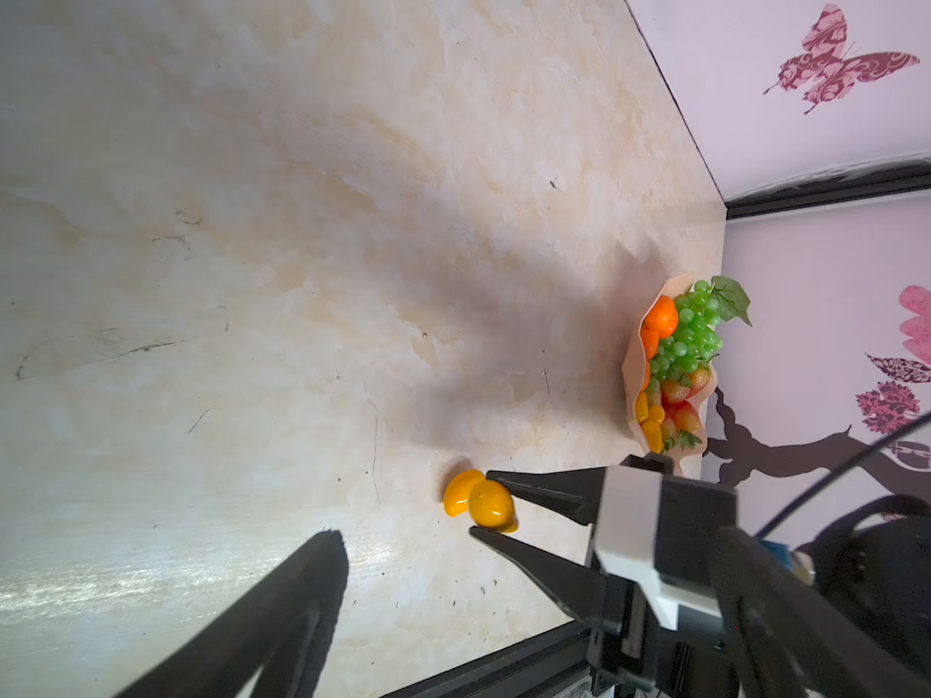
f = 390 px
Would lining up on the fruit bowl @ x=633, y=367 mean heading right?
Yes
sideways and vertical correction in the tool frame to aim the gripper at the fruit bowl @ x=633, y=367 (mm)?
right by 122, then down by 136
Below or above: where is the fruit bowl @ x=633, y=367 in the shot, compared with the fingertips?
Above
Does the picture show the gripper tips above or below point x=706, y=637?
Above
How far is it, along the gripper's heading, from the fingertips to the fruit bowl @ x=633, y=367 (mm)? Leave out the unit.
306
